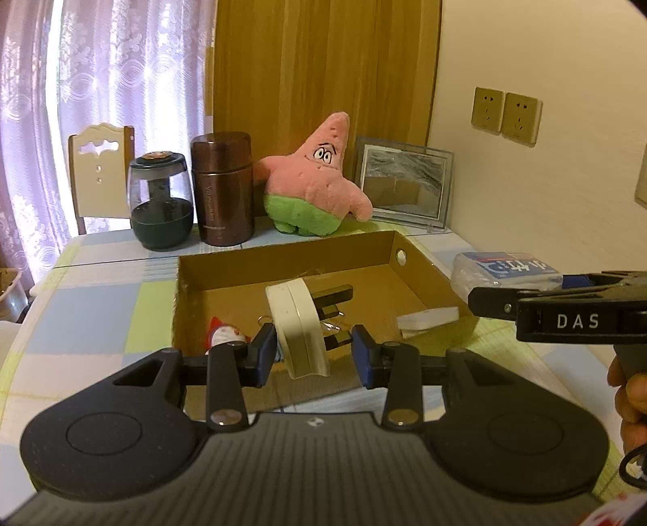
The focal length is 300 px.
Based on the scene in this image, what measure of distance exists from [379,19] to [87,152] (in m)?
1.147

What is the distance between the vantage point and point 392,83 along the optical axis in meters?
0.575

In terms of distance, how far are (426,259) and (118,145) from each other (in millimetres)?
1107

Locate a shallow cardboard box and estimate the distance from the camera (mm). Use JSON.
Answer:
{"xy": [388, 247], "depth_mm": 490}

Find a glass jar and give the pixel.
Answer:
(160, 202)

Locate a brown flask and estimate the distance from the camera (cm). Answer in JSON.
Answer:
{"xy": [222, 190], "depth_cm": 48.5}

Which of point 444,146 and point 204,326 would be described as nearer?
point 204,326

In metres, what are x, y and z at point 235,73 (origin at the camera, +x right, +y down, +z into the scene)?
(-0.149, -0.343, 0.475)

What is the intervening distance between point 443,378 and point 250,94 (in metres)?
0.569

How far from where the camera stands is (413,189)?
24.44 inches

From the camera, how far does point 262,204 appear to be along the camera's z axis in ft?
1.880

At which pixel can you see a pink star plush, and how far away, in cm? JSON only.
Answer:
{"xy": [319, 182], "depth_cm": 51.0}

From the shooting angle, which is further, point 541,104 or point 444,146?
point 444,146

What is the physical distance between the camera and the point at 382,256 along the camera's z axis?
495 mm

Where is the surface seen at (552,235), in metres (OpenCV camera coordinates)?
(0.404, -0.037, 0.397)

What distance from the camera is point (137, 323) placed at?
0.343 m

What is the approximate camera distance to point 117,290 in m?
0.391

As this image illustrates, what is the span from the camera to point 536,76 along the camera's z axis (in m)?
0.349

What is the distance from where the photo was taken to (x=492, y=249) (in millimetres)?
537

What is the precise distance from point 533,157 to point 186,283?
60.1 centimetres

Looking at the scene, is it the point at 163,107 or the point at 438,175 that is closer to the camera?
the point at 438,175

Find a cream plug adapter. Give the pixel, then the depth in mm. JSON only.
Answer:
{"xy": [299, 328], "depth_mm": 127}
